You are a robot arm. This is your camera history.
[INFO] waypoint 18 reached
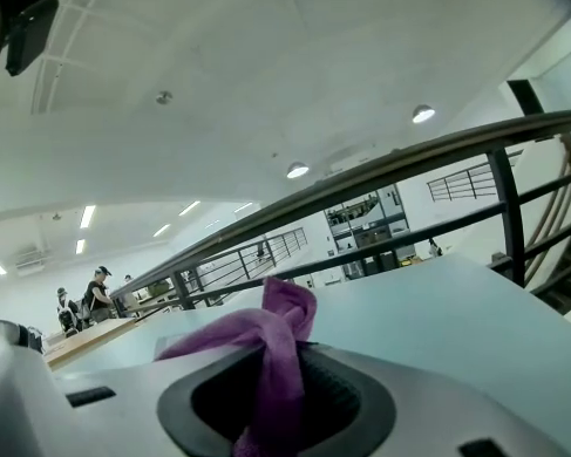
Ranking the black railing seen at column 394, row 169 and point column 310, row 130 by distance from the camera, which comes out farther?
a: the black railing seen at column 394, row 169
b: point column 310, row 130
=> b
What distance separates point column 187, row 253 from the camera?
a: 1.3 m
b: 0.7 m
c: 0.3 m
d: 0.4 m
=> b
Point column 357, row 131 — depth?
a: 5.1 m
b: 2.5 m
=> a
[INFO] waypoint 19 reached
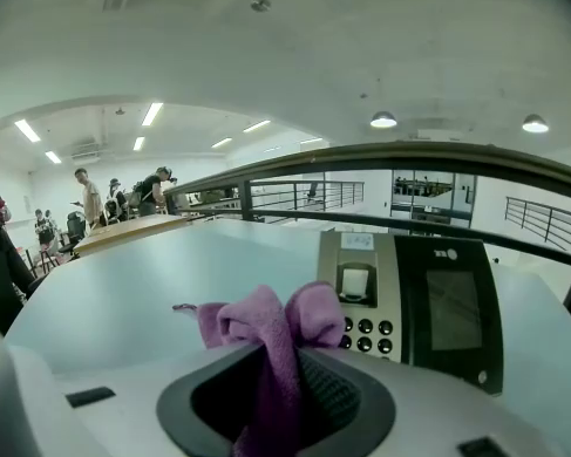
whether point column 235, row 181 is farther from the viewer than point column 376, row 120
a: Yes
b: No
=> b
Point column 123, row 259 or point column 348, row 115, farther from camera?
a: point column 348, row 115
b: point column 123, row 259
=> a
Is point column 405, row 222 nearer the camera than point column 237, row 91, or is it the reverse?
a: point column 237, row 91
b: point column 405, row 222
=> b
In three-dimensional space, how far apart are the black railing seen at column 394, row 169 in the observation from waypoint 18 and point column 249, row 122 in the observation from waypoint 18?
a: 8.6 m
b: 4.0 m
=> b
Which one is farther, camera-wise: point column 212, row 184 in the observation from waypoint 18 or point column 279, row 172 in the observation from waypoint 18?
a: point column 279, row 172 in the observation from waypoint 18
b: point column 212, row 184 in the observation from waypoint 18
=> a
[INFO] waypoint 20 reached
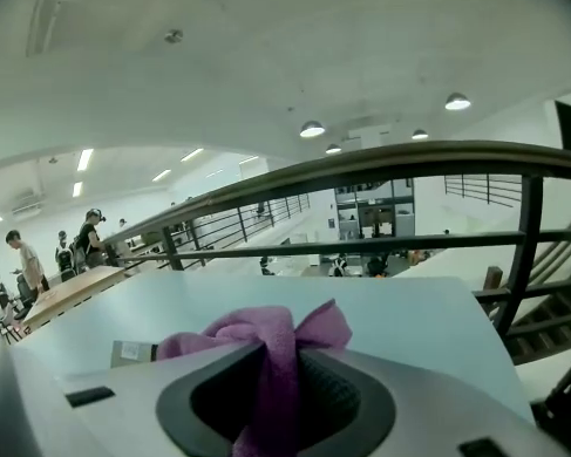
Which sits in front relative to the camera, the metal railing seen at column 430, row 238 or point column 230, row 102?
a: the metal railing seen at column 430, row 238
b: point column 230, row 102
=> a
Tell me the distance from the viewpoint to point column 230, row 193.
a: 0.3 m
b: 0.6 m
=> b
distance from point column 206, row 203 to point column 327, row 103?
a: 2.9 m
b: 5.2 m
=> b
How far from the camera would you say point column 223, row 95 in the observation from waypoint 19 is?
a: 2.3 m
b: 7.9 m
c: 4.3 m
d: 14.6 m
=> a
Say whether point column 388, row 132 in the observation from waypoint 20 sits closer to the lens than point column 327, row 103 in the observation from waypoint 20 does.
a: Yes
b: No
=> b
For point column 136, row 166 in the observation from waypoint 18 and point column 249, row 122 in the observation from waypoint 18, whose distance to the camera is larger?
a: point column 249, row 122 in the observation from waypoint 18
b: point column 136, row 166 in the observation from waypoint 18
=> a
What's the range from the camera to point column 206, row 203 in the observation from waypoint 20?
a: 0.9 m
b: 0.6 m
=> b
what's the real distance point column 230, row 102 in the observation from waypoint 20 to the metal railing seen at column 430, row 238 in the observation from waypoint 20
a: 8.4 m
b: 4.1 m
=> b
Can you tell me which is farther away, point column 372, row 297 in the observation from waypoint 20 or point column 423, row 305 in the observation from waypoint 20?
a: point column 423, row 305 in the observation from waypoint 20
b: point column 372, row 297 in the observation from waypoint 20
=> b
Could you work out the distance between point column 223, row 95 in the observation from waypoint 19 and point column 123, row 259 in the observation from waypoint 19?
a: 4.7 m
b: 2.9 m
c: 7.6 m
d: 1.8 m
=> b
